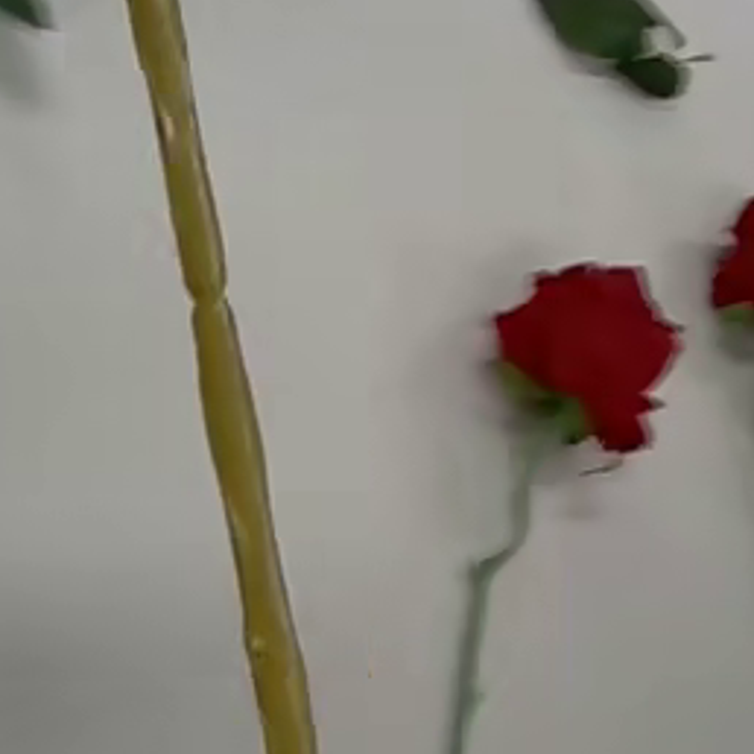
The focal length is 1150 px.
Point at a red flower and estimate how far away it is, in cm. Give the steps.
Location: (606, 346)
Edge pixels: (533, 281), (650, 383)
Size in pixels = sqrt((650 - 533)**2 + (383 - 281)**2) = 155 px
Physical size ~ 6.8 cm
Depth = focal length * physical size / size in pixels = 1150 * 6.8 / 155 = 50.5 cm
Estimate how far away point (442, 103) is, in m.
0.572
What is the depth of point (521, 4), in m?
0.625
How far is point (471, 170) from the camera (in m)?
0.570
